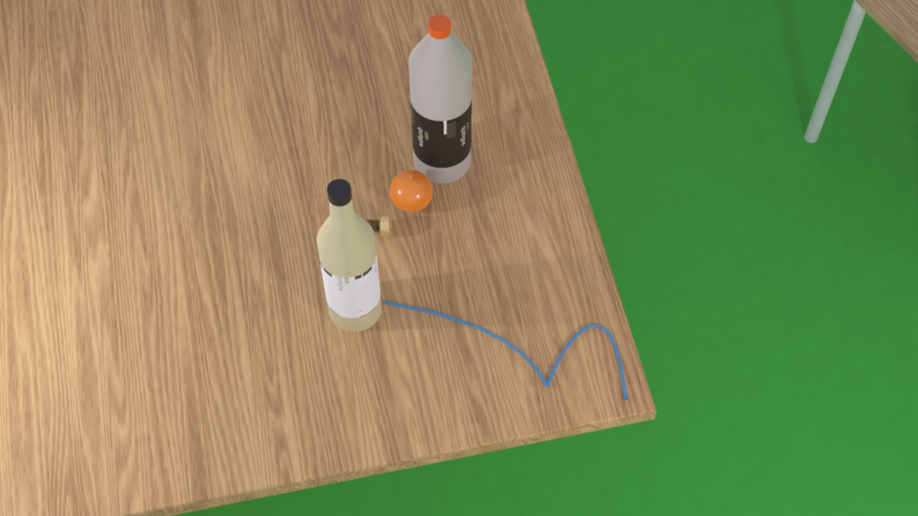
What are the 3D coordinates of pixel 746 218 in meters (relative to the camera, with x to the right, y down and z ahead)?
(0.592, -0.082, 2.748)

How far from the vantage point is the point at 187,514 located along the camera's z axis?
2414mm

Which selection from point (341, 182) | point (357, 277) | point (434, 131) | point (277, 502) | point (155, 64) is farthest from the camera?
point (277, 502)

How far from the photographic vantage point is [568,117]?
2.883 metres

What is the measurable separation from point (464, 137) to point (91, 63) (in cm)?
64.3

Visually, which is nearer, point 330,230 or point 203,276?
point 330,230

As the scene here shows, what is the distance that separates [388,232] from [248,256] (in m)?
0.207

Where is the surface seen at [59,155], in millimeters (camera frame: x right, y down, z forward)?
(-611, -158, 2046)

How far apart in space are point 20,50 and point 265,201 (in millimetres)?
510

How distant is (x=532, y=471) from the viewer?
96.72 inches

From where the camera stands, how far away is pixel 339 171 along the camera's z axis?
203.0 cm

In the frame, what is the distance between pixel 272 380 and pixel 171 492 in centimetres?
20.4

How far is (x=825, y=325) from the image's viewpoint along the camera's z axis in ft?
8.587

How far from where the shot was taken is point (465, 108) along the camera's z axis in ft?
6.205

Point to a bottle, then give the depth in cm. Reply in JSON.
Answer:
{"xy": [348, 263], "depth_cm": 172.8}

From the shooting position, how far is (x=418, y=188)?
194.8 centimetres

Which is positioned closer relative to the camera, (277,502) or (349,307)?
(349,307)

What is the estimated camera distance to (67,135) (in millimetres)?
2066
